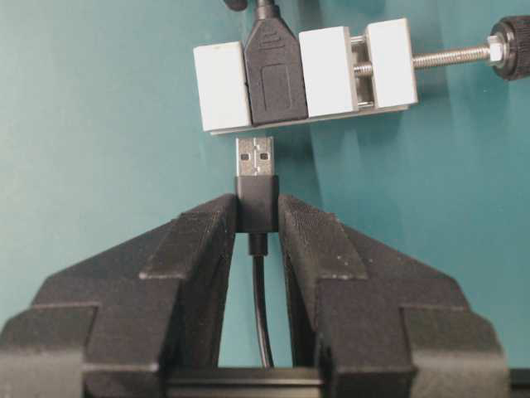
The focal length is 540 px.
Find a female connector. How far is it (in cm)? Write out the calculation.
Position in the image: (278, 70)
Endpoints: (245, 65), (299, 58)
Size in pixels = √((299 - 245)² + (65 - 58)²) = 54 px
Real size ≈ 1.5 cm
Depth = focal length × real size / size in pixels = 540 × 1.5 / 54 = 15.0 cm
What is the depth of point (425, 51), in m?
0.164
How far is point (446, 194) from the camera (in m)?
0.167
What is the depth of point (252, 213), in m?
0.164
